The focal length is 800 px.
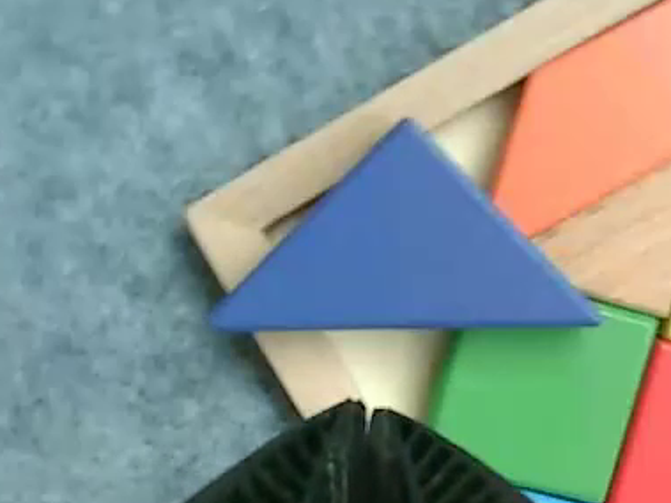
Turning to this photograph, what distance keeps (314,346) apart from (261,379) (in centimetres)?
1.5

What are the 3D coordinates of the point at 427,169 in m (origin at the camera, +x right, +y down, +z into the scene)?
(0.015, -0.013, 0.129)

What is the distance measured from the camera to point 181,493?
15.2 cm

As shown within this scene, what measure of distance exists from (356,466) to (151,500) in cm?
5.4

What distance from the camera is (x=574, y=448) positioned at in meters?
0.14

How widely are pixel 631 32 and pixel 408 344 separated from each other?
0.07 meters

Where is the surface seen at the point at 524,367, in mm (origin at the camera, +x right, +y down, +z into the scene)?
(33, 21, 138)

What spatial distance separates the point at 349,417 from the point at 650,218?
0.210 feet

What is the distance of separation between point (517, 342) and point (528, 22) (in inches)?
2.19

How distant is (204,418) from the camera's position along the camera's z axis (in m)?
0.15

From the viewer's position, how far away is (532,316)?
129 millimetres

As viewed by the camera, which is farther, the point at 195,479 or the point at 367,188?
the point at 195,479

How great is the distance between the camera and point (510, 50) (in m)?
0.14

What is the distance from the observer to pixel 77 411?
0.496 ft

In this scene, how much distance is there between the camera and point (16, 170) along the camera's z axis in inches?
5.87

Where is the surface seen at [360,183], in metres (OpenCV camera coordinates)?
(0.004, -0.011, 0.130)

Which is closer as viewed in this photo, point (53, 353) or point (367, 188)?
point (367, 188)

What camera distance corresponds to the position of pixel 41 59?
0.15 m

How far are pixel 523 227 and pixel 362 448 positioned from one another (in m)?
0.05

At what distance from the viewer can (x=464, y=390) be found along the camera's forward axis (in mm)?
139
